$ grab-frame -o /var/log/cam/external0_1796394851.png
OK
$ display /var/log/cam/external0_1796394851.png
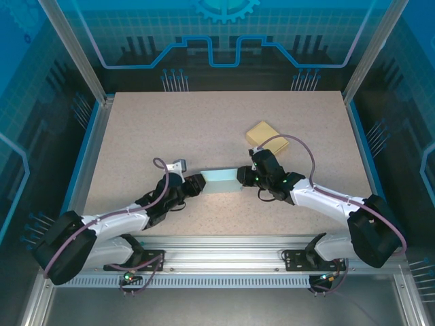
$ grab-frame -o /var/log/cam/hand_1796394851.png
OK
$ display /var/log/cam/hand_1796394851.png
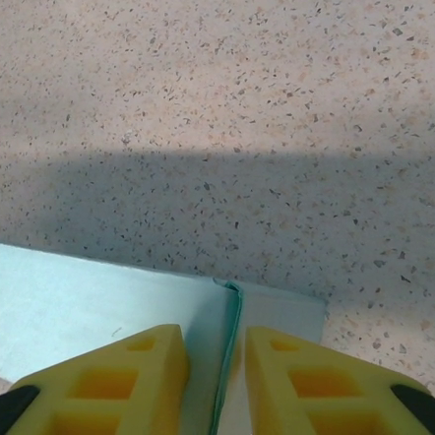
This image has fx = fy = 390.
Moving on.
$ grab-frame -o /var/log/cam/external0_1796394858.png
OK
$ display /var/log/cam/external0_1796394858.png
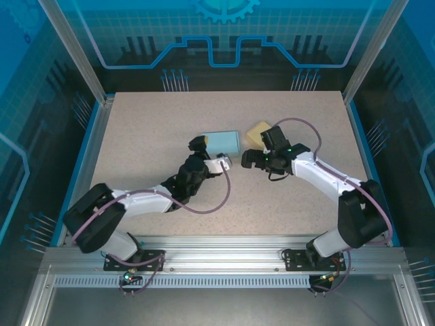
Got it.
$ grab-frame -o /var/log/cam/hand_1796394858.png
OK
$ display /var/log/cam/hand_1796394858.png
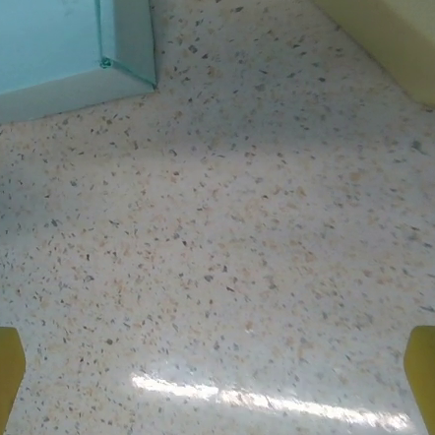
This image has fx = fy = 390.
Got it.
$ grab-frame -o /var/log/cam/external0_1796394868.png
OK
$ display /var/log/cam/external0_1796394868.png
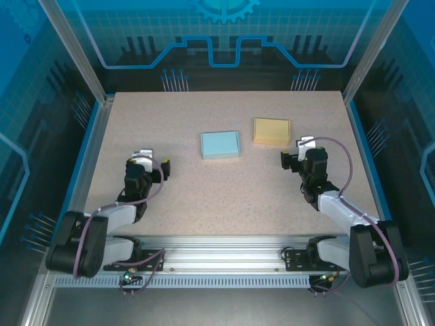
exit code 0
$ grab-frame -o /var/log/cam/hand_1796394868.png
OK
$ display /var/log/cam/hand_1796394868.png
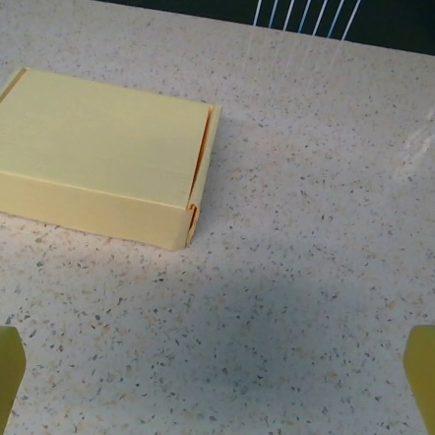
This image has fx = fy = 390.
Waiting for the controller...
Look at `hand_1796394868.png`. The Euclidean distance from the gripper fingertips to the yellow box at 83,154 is 17.7 cm.
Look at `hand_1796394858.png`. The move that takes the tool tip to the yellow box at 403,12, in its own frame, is 6.1 cm to the right, 7.3 cm up and 6.9 cm forward.
